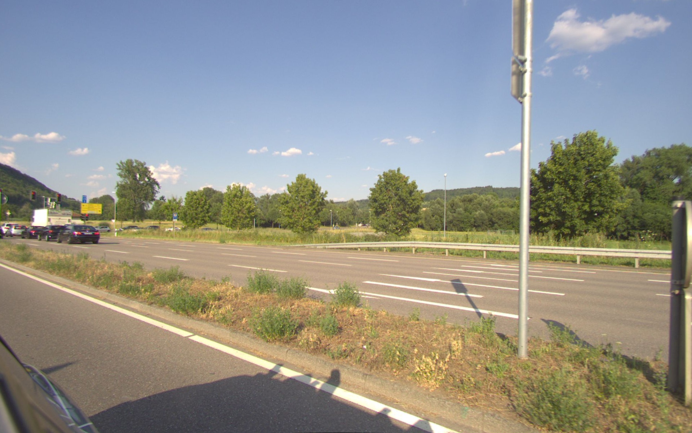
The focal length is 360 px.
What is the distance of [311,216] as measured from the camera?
49.7 m

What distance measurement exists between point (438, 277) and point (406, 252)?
1083 centimetres

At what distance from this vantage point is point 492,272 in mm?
12789

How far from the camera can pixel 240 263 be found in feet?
47.4

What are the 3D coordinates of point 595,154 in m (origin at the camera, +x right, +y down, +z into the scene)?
(18.59, -4.26, 26.21)

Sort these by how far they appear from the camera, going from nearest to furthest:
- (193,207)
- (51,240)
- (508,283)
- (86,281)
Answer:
(86,281) < (508,283) < (51,240) < (193,207)

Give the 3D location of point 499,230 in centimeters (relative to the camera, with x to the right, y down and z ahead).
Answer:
(937, 89, 2119)

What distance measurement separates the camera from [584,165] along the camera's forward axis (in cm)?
2527

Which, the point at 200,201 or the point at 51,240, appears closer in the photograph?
the point at 51,240

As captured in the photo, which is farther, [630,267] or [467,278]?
[630,267]

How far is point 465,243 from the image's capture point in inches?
901

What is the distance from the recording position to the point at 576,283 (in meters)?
10.3

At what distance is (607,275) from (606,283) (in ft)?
7.81

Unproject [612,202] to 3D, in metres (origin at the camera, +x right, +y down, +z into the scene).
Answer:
(19.15, -0.83, 25.31)

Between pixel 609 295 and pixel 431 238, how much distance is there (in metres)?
16.8

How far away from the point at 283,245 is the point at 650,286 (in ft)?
86.0

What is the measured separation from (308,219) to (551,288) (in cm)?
3884

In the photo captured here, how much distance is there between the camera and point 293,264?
14454 mm

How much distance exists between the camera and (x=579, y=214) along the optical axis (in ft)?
86.8

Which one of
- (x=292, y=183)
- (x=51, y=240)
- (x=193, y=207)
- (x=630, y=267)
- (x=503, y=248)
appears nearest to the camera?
(x=630, y=267)

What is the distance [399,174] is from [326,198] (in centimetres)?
1197

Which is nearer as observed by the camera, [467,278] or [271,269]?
[467,278]

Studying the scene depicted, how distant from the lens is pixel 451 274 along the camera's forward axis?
39.8ft
